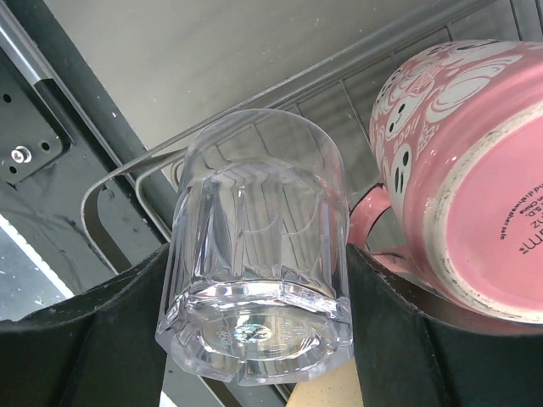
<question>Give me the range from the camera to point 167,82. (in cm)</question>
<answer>22.9 centimeters</answer>
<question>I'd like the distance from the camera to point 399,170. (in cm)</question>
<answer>11.3 centimeters</answer>
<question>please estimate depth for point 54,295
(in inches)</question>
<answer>12.7 inches</answer>
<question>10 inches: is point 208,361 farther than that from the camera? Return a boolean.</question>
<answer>false</answer>
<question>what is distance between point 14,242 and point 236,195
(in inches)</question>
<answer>11.4 inches</answer>
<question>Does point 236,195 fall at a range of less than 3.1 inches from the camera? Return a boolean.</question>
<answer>false</answer>
